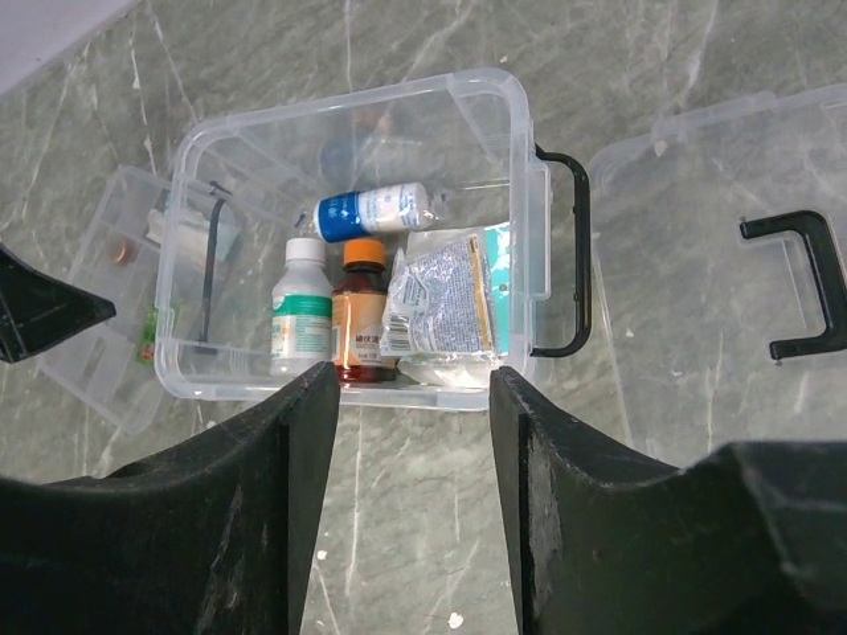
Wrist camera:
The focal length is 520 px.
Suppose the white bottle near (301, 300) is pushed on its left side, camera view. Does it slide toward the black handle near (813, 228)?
yes

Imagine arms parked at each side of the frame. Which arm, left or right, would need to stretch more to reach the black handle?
left

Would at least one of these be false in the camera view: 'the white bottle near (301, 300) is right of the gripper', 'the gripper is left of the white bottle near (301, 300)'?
yes

